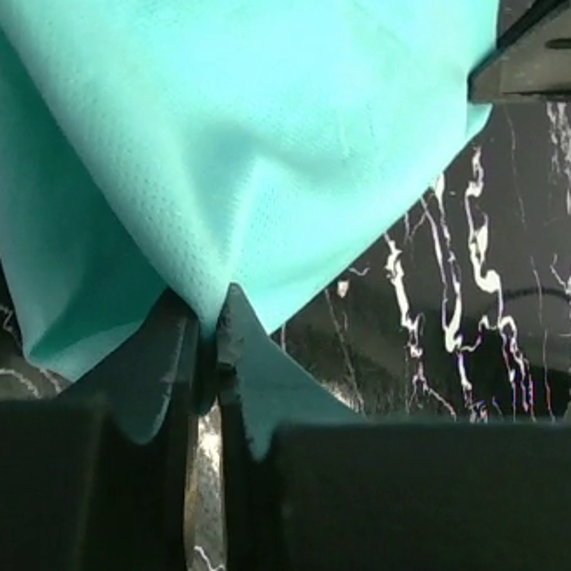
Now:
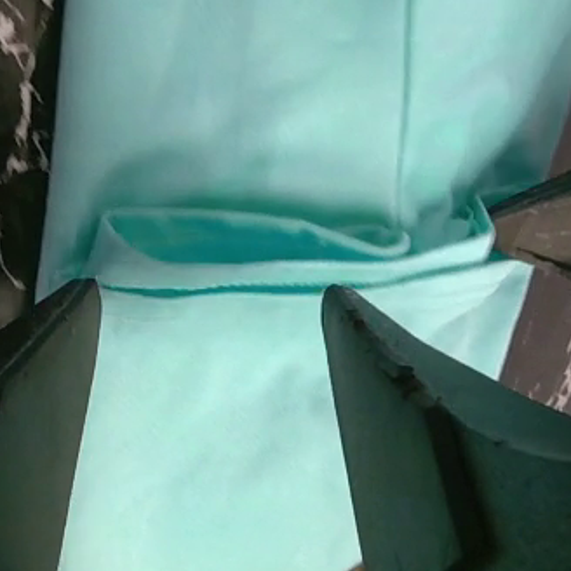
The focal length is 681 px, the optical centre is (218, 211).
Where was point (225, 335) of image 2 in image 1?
hidden
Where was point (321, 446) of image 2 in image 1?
hidden
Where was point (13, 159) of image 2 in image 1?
out of view
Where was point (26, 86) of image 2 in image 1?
out of view
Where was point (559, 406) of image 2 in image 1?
out of view
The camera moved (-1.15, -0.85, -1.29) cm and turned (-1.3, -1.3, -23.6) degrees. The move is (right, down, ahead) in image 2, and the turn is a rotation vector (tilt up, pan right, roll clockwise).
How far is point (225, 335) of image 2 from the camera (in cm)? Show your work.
In image 1: hidden, so can't triangulate
Estimated depth ~ 19.4 cm
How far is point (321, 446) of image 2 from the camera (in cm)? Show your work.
In image 1: hidden, so can't triangulate
Estimated depth ~ 25.0 cm
